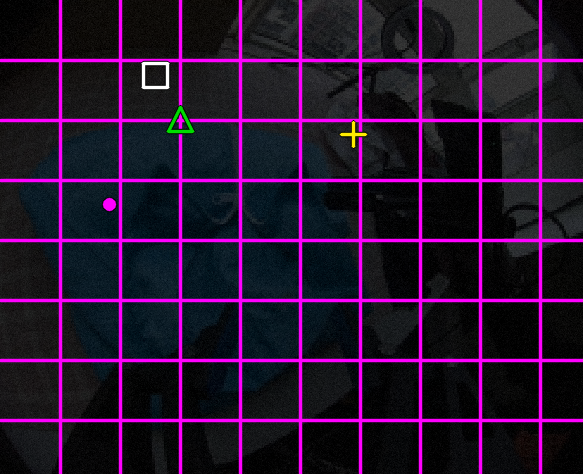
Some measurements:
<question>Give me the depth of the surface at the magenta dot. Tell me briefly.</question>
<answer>118 mm, roughly.</answer>
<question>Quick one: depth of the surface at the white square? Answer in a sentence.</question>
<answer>I'd estimate 209 mm.</answer>
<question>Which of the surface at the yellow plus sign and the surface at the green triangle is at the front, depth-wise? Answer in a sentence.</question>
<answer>The surface at the green triangle is the nearer one.</answer>
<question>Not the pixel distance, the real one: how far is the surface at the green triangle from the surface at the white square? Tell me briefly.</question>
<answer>About 114 mm, straight-line.</answer>
